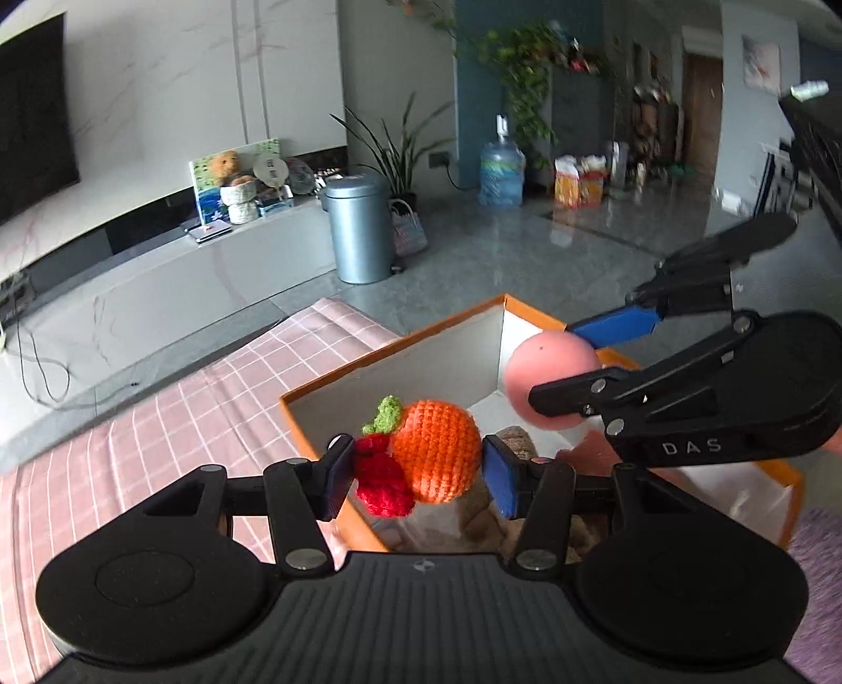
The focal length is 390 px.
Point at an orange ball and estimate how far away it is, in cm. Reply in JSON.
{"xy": [437, 445], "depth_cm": 11.8}
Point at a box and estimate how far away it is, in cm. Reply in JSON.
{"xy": [454, 362], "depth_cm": 30.8}
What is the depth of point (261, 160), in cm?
132.1
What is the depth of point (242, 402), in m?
0.374
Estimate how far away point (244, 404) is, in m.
0.372
